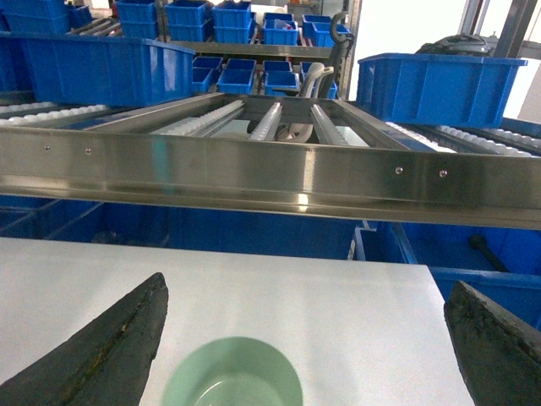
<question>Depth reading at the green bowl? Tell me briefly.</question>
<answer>The green bowl sits 35.0 cm from the camera.</answer>
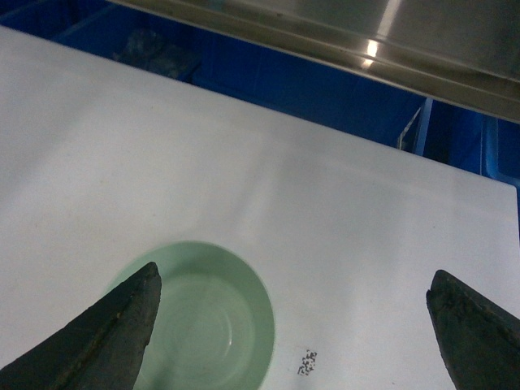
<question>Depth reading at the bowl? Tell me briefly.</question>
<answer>The bowl sits 26.2 cm from the camera.</answer>
